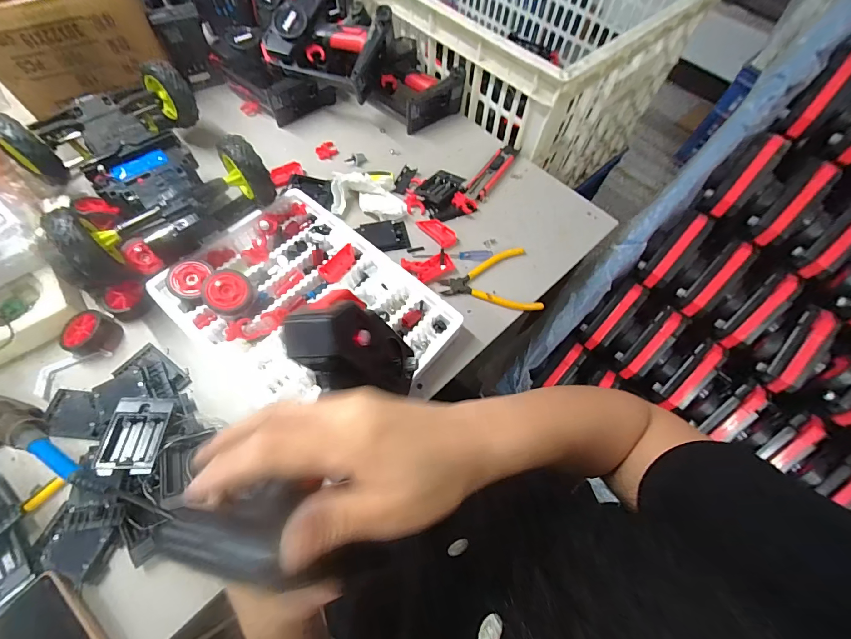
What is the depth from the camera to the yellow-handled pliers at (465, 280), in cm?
53.8
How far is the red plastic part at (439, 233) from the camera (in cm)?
56.9
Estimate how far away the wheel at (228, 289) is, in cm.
46.3
